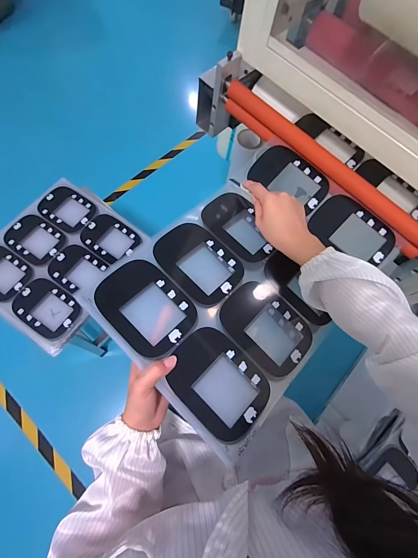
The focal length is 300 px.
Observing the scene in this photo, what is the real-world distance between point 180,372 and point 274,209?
10.26 inches

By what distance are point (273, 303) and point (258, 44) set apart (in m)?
0.401

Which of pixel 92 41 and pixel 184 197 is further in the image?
pixel 92 41

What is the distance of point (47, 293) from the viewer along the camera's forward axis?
0.638 m

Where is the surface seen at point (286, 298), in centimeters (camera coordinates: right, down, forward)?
(11.5, 2.9, 44.1)

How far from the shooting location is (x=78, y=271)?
0.661 m

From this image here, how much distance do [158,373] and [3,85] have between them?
2192mm

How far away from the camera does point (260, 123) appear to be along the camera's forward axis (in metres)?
0.511

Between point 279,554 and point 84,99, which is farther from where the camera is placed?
point 84,99

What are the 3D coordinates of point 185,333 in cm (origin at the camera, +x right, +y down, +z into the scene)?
(-3.1, 7.1, 38.5)

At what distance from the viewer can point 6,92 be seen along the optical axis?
1.776m

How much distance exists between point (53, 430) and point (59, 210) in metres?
0.778

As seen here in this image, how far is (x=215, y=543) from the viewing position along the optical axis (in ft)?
0.736

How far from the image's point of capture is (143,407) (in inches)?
13.61

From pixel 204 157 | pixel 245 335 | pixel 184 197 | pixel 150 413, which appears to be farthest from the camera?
pixel 204 157

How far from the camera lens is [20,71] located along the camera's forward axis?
5.866 ft

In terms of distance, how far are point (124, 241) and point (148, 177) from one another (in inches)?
28.98

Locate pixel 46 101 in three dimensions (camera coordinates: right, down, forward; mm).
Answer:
(-1085, -1189, 1984)

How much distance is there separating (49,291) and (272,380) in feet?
1.661

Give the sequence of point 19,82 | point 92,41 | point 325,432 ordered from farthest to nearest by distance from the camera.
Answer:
point 92,41 > point 19,82 > point 325,432

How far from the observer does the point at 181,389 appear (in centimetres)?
35.7

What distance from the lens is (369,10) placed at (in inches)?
15.82

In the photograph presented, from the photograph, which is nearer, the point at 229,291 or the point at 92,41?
the point at 229,291
